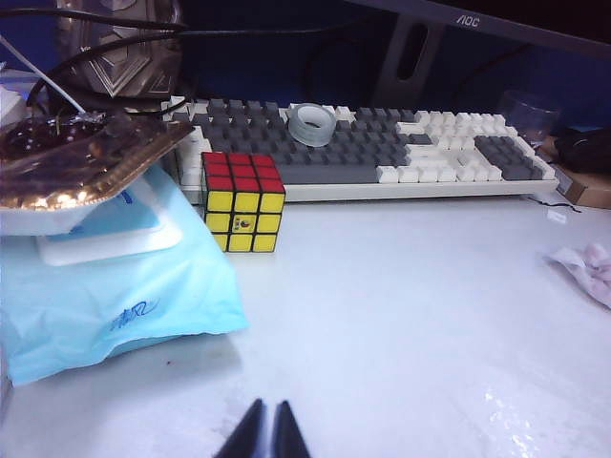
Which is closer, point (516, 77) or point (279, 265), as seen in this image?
point (279, 265)

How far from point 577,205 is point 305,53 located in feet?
1.28

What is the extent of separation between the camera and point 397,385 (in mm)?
269

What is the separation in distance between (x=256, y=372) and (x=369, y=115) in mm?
332

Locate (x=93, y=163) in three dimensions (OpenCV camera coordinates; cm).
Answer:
(-11.0, -3.3, 21.7)

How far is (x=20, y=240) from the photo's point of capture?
0.24 m

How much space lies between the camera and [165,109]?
16.79 inches

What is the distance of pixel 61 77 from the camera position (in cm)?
43.3

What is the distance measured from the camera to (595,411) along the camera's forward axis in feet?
0.93

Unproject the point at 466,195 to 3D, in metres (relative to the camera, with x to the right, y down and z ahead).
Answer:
(0.166, -0.038, 0.472)

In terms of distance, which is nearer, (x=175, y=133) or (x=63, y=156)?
(x=63, y=156)

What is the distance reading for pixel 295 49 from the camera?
547 millimetres

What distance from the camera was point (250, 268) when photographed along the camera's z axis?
327 millimetres

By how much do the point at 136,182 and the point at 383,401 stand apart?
216mm

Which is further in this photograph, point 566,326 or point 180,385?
point 566,326

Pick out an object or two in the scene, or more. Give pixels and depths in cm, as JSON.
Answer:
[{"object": "pale blue pack", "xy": [115, 297], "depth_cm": 22.8}, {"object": "pink-stained wad", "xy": [587, 270], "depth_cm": 42.7}]

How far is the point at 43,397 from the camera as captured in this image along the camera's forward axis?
219 mm

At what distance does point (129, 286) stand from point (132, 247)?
0.03 metres
